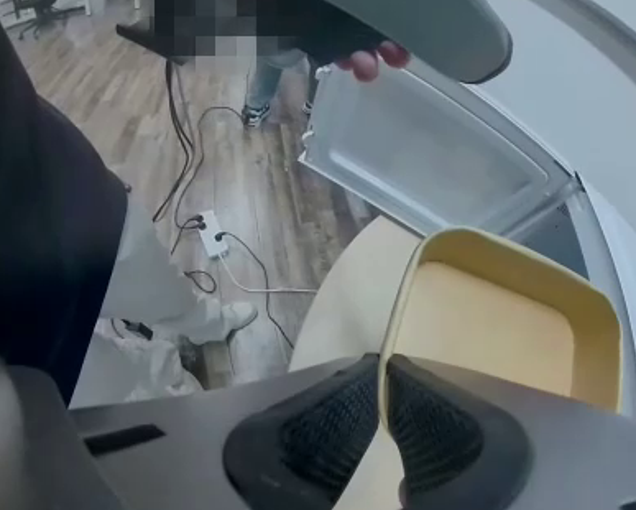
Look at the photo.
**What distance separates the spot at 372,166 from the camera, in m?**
about 0.377 m

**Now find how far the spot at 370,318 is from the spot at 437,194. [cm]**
about 21.9 cm

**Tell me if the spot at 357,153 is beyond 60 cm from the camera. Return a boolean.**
false

